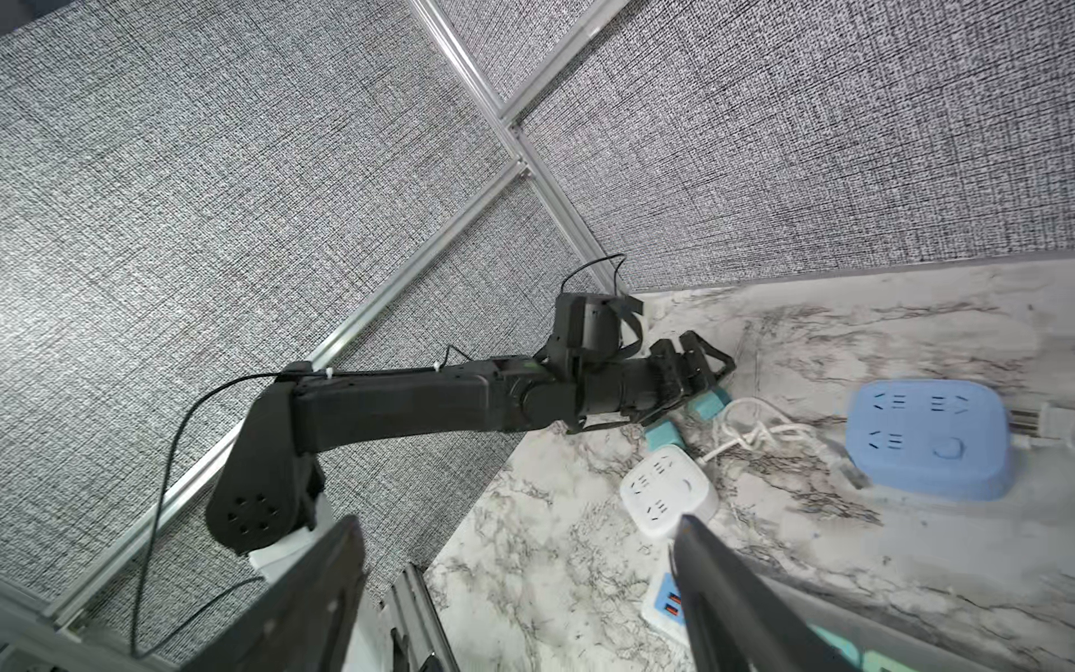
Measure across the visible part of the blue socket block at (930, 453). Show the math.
Actual size: about 10.5 cm
Edges: (930, 379), (930, 495)
Size in the image = 495 - 379 = 116 px
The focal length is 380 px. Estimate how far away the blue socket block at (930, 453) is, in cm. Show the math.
Distance from the camera = focal length * actual size / size in the image = 380 * 10.5 / 116 = 34.4 cm
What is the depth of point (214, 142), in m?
0.613
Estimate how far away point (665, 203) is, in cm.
69.0
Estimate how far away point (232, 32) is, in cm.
62.2
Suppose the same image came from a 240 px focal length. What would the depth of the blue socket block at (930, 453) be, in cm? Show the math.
Distance from the camera = focal length * actual size / size in the image = 240 * 10.5 / 116 = 21.7 cm
